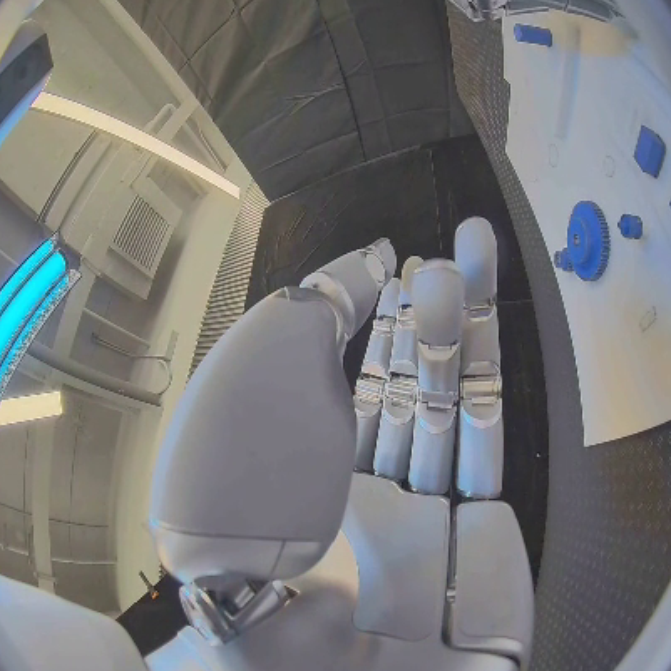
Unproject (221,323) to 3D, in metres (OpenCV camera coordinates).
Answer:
(-0.621, -0.053, 1.145)

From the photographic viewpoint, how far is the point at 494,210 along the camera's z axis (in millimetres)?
746

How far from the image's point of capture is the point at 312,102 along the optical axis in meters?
0.973

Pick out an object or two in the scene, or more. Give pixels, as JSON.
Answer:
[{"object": "blue gear", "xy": [584, 241]}]

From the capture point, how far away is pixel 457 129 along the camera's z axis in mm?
935

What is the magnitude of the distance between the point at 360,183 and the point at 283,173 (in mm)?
509

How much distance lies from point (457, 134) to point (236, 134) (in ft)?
4.166

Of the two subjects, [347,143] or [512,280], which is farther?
[347,143]

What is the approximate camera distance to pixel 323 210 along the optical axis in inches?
43.40

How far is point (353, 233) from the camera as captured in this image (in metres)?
0.968

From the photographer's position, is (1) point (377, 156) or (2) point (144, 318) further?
(2) point (144, 318)

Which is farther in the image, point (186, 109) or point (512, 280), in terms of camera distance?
point (186, 109)

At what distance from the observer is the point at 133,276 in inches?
56.00

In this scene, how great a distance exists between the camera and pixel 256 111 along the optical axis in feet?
3.306

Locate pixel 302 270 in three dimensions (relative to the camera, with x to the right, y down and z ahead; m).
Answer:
(-0.152, -0.240, 1.014)

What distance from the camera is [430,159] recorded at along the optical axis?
950mm

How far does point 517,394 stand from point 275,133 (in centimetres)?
152.2

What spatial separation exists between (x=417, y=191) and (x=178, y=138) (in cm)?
279.5
